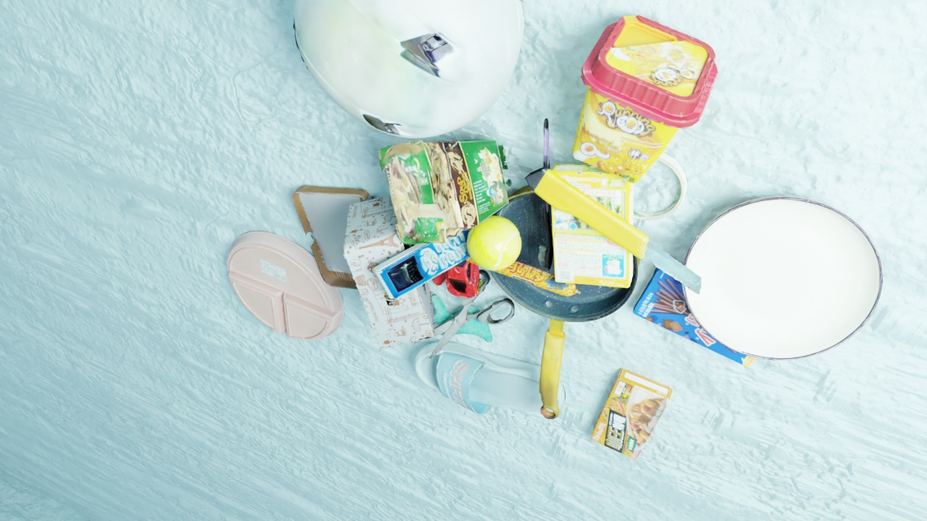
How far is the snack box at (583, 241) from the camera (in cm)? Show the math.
Edges: (591, 166), (591, 284)
Real span ~ 13.3 cm
Apparent span = 284 - 166 = 118 px
Focal length ~ 660 px
Distance from the camera = focal length * real span / apparent span = 660 * 13.3 / 118 = 74.4 cm
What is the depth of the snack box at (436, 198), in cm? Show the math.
Edges: (388, 191), (506, 191)
Real span ~ 13.9 cm
Apparent span = 506 - 388 = 118 px
Distance from the camera = focal length * real span / apparent span = 660 * 13.9 / 118 = 77.7 cm
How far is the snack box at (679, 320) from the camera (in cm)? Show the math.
Edges: (641, 294), (755, 359)
Real span ~ 15.9 cm
Apparent span = sqrt((755 - 641)**2 + (359 - 294)**2) = 131 px
Distance from the camera = focal length * real span / apparent span = 660 * 15.9 / 131 = 80.1 cm
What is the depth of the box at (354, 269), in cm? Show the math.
Edges: (329, 187), (401, 344)
Real span ~ 24.6 cm
Apparent span = sqrt((401 - 329)**2 + (344 - 187)**2) = 173 px
Distance from the camera = focal length * real span / apparent span = 660 * 24.6 / 173 = 93.8 cm
